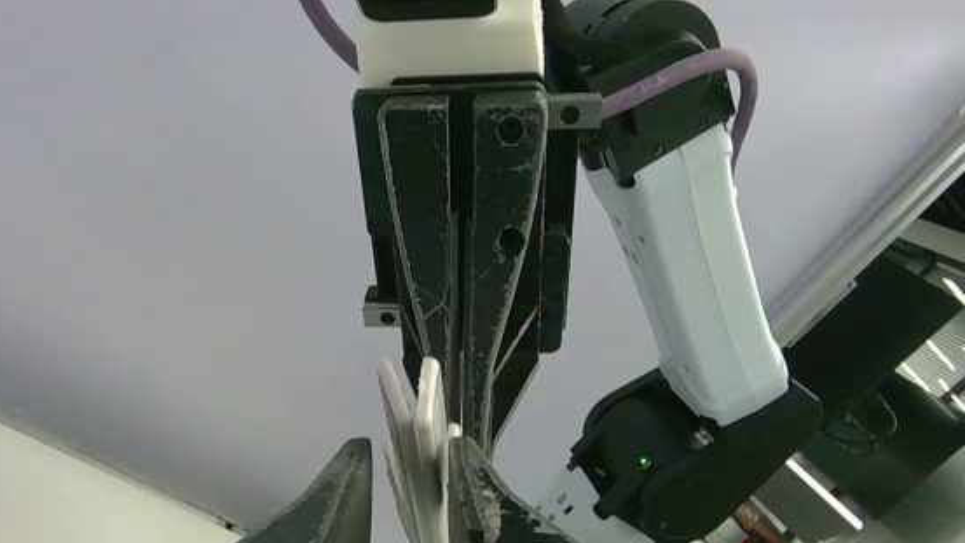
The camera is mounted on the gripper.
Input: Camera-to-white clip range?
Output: 0.139 m
